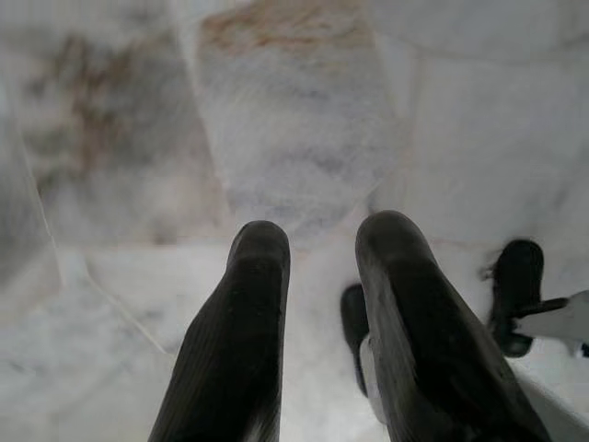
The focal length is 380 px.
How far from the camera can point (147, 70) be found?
2.000 ft

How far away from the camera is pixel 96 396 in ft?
2.107

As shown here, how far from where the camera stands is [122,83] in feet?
2.005

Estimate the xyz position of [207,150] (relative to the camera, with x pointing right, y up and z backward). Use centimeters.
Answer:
(-14.9, 11.9, -61.1)

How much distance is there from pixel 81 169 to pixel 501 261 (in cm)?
71.1

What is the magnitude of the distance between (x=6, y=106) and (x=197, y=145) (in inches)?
12.96

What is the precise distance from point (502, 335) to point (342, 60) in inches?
19.71

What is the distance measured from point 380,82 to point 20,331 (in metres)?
0.738

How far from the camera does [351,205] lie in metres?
0.614

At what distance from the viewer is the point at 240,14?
0.604m

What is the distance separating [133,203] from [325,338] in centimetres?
39.1

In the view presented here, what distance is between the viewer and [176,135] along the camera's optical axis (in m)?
0.611

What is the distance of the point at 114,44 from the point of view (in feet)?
2.004

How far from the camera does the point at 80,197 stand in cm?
61.7

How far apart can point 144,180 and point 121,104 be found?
13.1 centimetres

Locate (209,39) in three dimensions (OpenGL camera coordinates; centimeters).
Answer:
(-14.6, 30.1, -60.6)

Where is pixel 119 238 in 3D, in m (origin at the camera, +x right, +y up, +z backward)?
(-0.299, -0.027, -0.619)

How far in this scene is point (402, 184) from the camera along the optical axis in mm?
612
